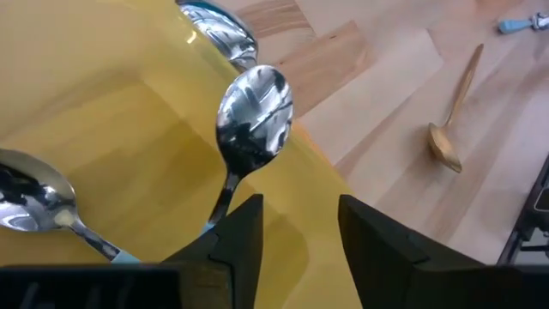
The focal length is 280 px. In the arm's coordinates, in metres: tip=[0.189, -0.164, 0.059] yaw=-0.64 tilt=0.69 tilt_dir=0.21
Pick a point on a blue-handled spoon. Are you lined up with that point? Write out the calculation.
Blue-handled spoon: pixel (249, 137)
Going straight down, the gripper lands at: (240, 203)
Offset right in the image ≈ -0.021 m, ignoring height (the point only appears right of the landing spot because of the viewpoint)
Offset up in the image ≈ 0.025 m
Image right, in the arm's axes = (cos(yaw), sin(yaw)) = (cos(-0.64), sin(-0.64)) = (0.802, -0.597)
Image up, in the arm's axes = (-sin(yaw), cos(yaw)) = (0.597, 0.802)
Move = offset right * image right + offset up * image up = -0.021 * (0.802, -0.597) + 0.025 * (0.597, 0.802) = (-0.002, 0.033) m
Target = tip + move = (0.189, -0.164) + (-0.002, 0.033) = (0.187, -0.131) m
Length of the move = sqrt((-0.002)^2 + 0.033^2) = 0.033 m
Lined up (within 0.02 m)? 0.033 >= 0.02, so no
